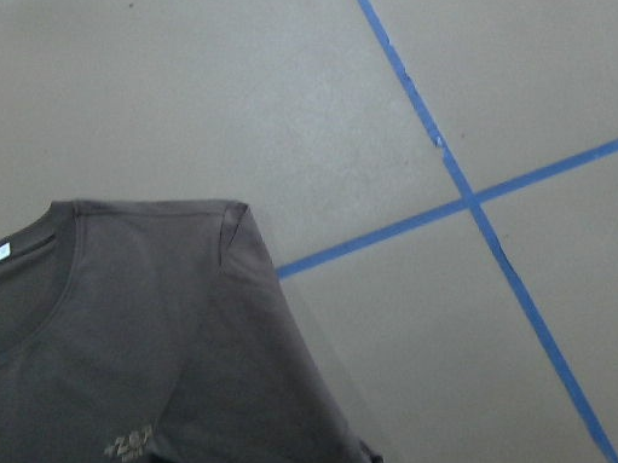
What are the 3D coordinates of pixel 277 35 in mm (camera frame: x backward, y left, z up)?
(-539, 30, 187)

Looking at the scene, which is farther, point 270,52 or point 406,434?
point 270,52

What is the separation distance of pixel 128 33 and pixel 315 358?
369 mm

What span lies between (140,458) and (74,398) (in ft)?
0.220

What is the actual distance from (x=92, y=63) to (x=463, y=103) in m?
0.350

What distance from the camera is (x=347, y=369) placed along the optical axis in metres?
0.406

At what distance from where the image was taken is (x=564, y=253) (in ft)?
1.419

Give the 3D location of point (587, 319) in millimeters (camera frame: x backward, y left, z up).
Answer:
(-411, -204, -65)

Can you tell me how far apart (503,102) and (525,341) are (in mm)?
211

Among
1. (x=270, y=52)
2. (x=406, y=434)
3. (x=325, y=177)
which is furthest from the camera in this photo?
(x=270, y=52)

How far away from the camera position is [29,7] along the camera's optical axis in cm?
57.4

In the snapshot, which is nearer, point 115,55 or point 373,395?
point 373,395

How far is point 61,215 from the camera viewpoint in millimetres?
471

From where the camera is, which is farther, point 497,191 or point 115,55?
point 115,55

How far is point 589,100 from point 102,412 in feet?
1.540

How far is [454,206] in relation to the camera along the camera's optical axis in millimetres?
455

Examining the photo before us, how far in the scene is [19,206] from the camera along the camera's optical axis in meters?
0.481

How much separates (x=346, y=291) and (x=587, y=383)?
18.1 centimetres

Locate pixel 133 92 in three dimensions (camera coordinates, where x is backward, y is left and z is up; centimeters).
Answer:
(-52.2, 16.3, 12.9)

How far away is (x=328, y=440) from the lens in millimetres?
384

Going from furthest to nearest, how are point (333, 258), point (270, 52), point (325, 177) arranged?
point (270, 52) → point (325, 177) → point (333, 258)

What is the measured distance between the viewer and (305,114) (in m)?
0.501

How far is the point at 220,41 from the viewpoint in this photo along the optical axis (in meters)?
0.540
